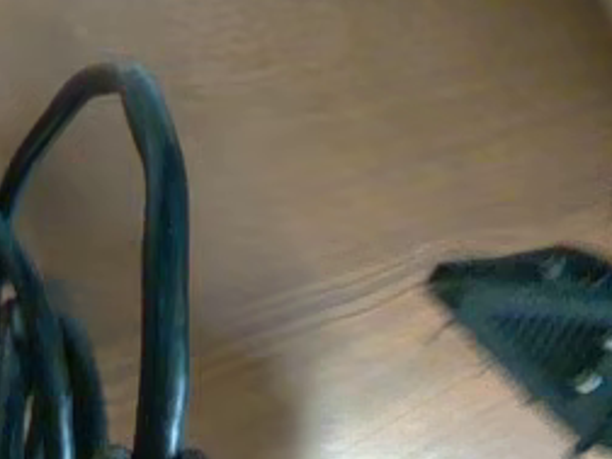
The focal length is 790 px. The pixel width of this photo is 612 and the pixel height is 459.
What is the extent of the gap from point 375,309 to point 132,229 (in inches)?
7.27

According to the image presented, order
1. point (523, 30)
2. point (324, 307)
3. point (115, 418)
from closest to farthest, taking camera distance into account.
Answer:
point (115, 418), point (324, 307), point (523, 30)

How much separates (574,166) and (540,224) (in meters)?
0.102

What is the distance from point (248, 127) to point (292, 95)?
2.14 inches

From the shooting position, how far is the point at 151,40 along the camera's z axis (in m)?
0.501

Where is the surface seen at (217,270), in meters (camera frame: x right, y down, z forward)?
(-0.054, 0.025, 0.474)

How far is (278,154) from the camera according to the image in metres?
0.539

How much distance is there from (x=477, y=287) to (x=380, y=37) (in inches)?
14.22

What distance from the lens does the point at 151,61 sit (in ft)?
1.624

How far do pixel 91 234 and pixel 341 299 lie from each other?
0.591 ft

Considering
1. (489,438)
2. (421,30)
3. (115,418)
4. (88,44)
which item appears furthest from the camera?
(421,30)

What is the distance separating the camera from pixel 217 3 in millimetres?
551

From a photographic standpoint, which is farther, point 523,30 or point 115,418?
point 523,30

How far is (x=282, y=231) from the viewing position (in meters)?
0.517

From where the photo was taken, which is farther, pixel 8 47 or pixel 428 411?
pixel 428 411

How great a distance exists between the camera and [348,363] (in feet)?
1.693

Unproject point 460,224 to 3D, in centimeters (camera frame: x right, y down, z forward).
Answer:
(11.5, -0.4, 63.6)

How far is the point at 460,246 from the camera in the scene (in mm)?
628

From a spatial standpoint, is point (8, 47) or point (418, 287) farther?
point (418, 287)

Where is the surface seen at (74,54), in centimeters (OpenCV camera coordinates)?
(-14.0, -10.5, 45.8)

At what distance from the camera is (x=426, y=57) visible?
0.687 metres

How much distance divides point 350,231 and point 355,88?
4.85 inches

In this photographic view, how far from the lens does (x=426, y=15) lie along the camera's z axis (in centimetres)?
70.9
